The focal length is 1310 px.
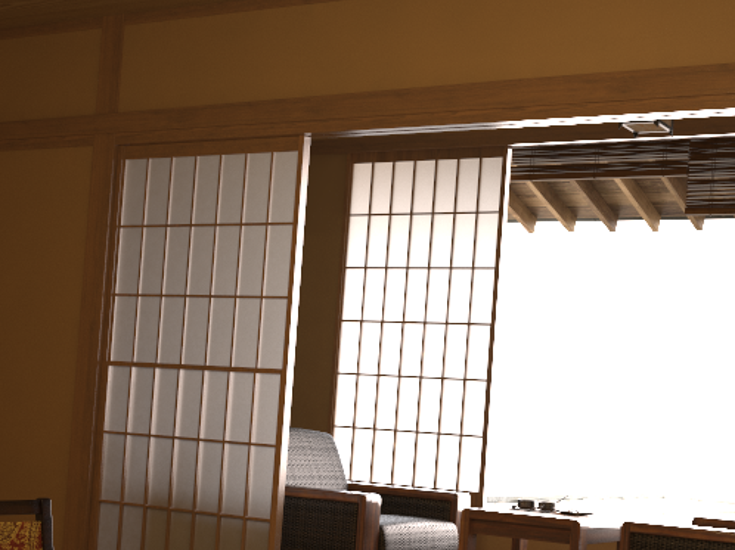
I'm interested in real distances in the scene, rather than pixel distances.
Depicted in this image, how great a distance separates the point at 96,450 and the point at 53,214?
108 cm

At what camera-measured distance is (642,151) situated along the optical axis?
20.8 ft

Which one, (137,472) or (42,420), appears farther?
(137,472)

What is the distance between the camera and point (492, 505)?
848 cm

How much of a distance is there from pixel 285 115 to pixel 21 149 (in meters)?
1.49

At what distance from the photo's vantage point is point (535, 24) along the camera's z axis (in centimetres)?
476

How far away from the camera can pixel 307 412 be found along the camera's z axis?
719 cm

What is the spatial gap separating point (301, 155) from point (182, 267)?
417cm

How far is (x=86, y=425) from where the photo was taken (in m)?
5.73

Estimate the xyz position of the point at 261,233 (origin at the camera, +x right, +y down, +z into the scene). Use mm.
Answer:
(-708, -272, 9101)

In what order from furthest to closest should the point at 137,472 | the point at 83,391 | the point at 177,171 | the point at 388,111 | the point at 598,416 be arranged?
the point at 598,416 > the point at 177,171 > the point at 137,472 > the point at 83,391 > the point at 388,111

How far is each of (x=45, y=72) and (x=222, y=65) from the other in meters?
1.02

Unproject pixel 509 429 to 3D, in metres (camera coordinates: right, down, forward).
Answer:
(1.45, 1.58, 13.28)

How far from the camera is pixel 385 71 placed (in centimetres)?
510

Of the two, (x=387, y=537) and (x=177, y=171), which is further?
(x=177, y=171)

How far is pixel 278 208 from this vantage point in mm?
9087

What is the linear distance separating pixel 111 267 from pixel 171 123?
68 cm

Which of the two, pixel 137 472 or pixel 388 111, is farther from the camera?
pixel 137 472

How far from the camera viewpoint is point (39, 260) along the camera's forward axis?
6024 millimetres

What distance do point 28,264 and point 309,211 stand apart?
1.79 meters

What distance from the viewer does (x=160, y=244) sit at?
31.1 feet

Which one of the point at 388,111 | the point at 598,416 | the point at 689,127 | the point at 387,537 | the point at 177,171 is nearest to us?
the point at 388,111

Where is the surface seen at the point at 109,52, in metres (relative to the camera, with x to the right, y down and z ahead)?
(-1.10, -0.95, 5.92)
